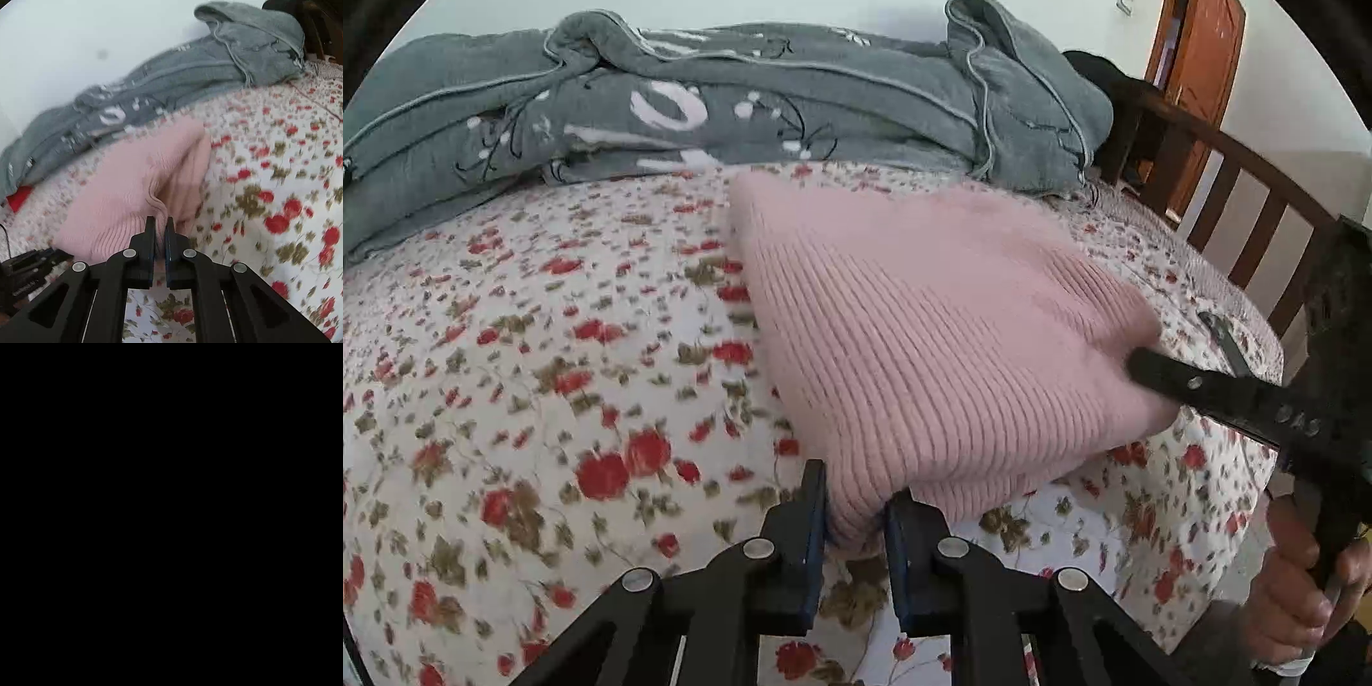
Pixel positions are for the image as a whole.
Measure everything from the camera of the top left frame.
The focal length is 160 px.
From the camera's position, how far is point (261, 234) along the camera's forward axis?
116mm

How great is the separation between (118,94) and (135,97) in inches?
3.20

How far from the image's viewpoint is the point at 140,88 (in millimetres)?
478

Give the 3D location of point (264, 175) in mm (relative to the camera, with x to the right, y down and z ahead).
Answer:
(106, 3, 163)

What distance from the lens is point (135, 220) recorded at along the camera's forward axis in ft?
0.422

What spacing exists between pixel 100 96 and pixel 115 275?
26.12 inches

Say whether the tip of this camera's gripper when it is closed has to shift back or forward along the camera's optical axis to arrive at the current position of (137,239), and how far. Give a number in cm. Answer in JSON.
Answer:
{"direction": "back", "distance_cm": 3.5}

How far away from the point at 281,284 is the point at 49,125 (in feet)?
2.843

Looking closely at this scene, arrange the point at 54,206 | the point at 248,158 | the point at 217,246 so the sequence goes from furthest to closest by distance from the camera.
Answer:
1. the point at 54,206
2. the point at 248,158
3. the point at 217,246

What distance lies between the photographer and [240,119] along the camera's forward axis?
11.61 inches

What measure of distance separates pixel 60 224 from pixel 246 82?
638 mm

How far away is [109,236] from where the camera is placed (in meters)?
0.127

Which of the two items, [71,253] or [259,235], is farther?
[71,253]

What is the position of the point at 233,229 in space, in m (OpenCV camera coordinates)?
(0.057, 0.051, 0.132)

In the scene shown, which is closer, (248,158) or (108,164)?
(248,158)

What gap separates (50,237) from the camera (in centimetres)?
26.7

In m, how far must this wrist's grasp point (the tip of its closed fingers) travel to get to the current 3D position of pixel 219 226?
0.056

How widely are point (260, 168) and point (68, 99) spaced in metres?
1.038

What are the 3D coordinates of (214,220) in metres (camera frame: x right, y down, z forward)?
(0.042, 0.046, 0.147)

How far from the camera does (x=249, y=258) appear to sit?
110 millimetres

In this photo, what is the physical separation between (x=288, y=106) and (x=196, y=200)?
29.2 centimetres

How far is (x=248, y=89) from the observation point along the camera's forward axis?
41.3cm

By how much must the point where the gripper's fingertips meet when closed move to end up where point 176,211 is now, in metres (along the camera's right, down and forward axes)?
(0.013, -0.004, 0.026)

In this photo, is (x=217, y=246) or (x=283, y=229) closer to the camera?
(x=283, y=229)

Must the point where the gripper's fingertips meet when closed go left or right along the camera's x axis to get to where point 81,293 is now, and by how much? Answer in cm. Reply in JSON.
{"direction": "left", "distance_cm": 2.8}

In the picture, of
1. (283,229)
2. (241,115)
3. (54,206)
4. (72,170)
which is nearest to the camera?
(283,229)

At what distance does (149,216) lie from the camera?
4.63 inches
